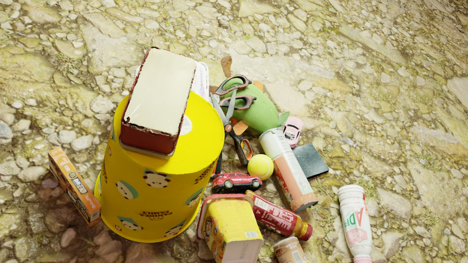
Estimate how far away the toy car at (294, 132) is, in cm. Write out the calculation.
Opposite edges: (299, 118), (290, 146)
Real size parallel to the image plane ≈ 8.4 cm
Apparent size = √((299 - 290)² + (146 - 118)²) = 29 px
Focal length ≈ 340 px
Depth = focal length · real size / apparent size = 340 · 8.4 / 29 = 98.5 cm
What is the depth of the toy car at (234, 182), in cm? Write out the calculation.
Opposite edges: (212, 183), (262, 182)
Real size parallel to the image plane ≈ 11.7 cm
Apparent size = √((262 - 212)² + (183 - 182)²) = 50 px
Depth = focal length · real size / apparent size = 340 · 11.7 / 50 = 79.6 cm
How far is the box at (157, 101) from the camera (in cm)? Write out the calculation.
Opposite edges: (168, 50), (142, 152)
Real size parallel to the image plane ≈ 16.1 cm
Apparent size = √((168 - 142)² + (152 - 50)²) = 105 px
Depth = focal length · real size / apparent size = 340 · 16.1 / 105 = 52.1 cm
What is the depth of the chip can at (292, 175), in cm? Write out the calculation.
Opposite edges: (267, 130), (306, 208)
Real size parallel to the image plane ≈ 22.3 cm
Apparent size = √((306 - 267)² + (208 - 130)²) = 87 px
Depth = focal length · real size / apparent size = 340 · 22.3 / 87 = 87.1 cm
